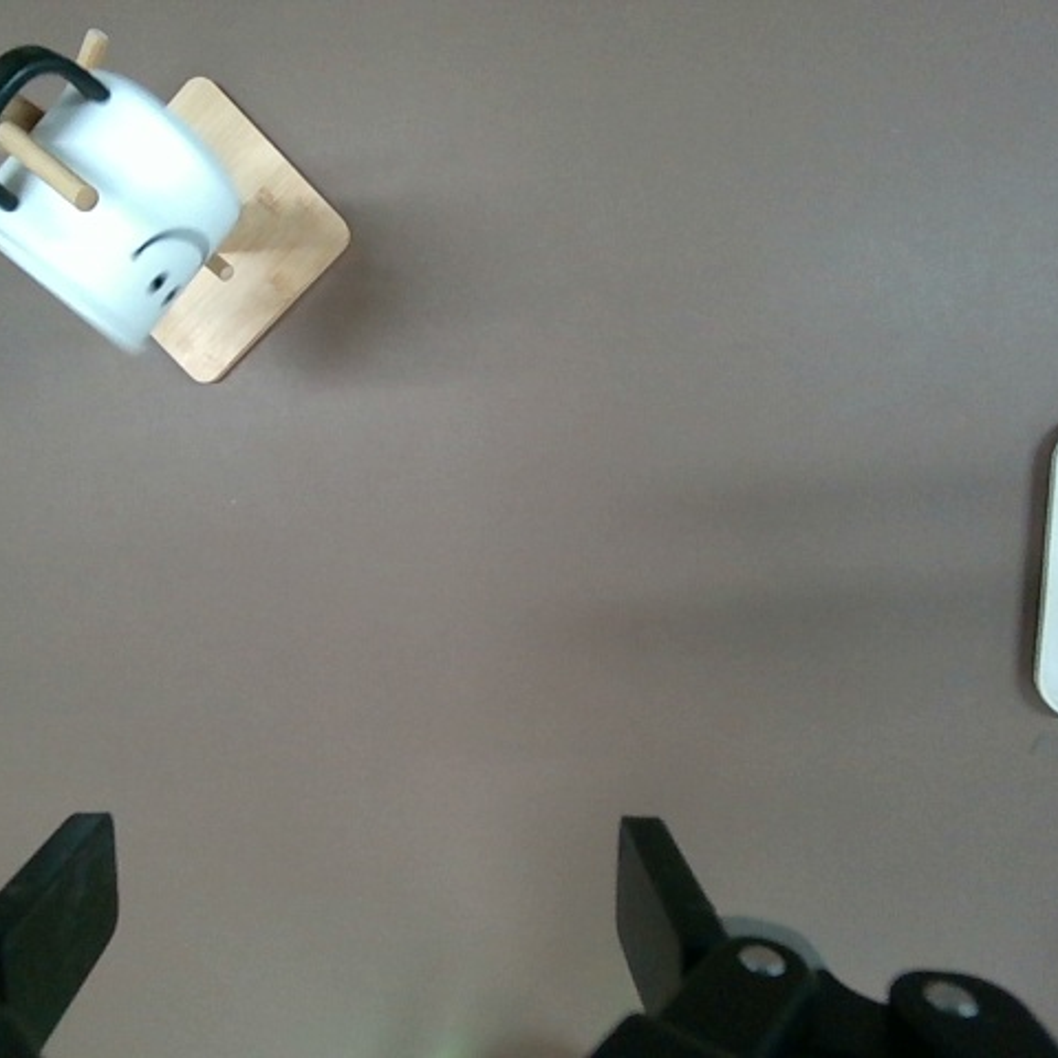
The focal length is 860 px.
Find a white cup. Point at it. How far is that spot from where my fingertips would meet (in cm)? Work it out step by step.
Where the fingertips would meet: at (367, 860), depth ~ 16.4 cm
White cup: at (117, 258), depth ~ 35.0 cm
Ahead = object depth - fingertip depth = 35.0 - 16.4 = 18.6 cm
Right of the fingertips ~ -11.4 cm
Down from the fingertips ~ -17.7 cm
Total distance = sqrt(ahead**2 + right**2 + down**2) = sqrt(18.6**2 + (-11.4)**2 + (-17.7)**2) = 28.1 cm
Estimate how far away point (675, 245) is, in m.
0.598
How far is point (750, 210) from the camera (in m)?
0.590
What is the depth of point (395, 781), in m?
0.678
